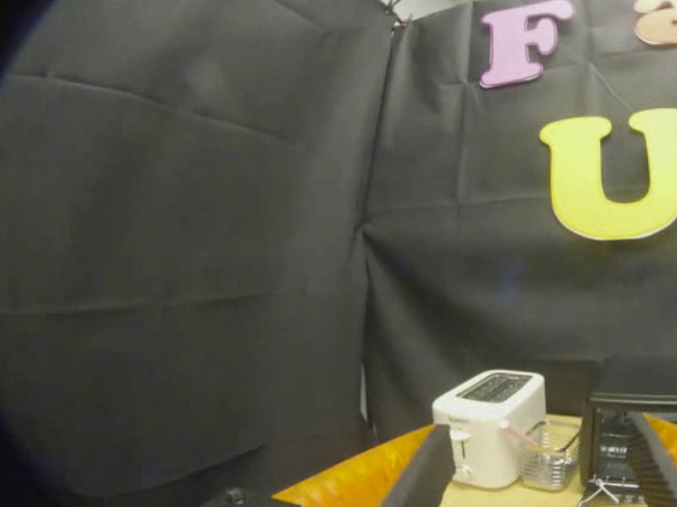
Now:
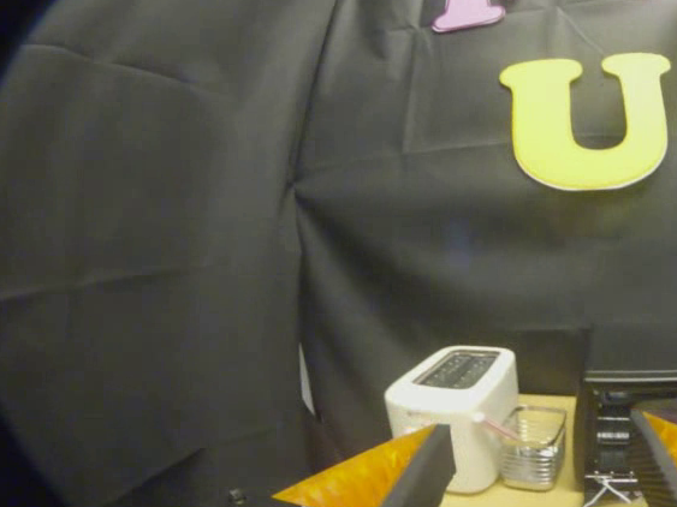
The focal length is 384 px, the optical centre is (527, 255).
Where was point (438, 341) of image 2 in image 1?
[482, 365]
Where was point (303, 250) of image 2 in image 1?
[369, 283]
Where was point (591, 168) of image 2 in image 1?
[618, 220]
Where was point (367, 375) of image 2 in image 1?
[418, 391]
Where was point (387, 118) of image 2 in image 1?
[443, 169]
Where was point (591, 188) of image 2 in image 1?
[618, 237]
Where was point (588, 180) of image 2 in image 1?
[616, 231]
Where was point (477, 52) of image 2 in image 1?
[520, 108]
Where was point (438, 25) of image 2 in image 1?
[484, 81]
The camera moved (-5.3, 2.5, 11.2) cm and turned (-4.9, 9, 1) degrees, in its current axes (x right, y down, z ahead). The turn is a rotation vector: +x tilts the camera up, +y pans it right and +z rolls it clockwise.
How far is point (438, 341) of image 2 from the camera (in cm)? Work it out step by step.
Match in image 1: (482, 365)
Lens distortion: too large to triangulate
Estimated depth ~ 78.4 cm
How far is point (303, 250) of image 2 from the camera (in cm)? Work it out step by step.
Match in image 1: (369, 283)
Lens distortion: too large to triangulate
Estimated depth ~ 76.2 cm
